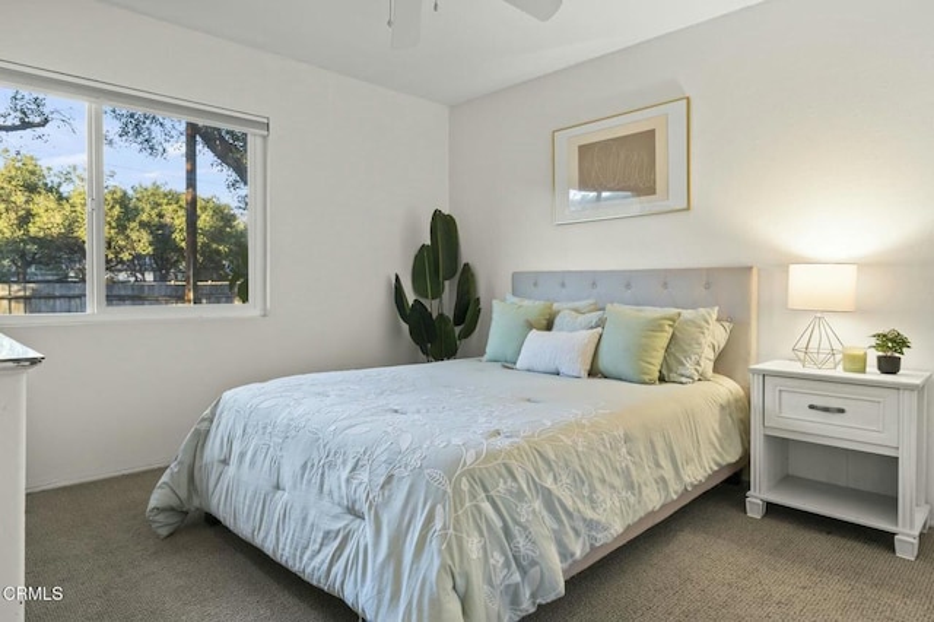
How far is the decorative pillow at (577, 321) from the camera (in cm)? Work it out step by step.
Edges: (553, 320), (603, 322)
Physical span ≈ 27.9 cm
Span in pixels = √((603 - 553)² + (322 - 320)²) = 50 px
Focal length ≈ 570 px
Distance = focal length · physical span / span in pixels = 570 · 27.9 / 50 = 318.1 cm
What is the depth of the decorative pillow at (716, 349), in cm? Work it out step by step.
Edges: (724, 320), (704, 380)
Physical span ≈ 33.2 cm
Span in pixels = √((724 - 704)² + (380 - 320)²) = 63 px
Distance = focal length · physical span / span in pixels = 570 · 33.2 / 63 = 300.4 cm
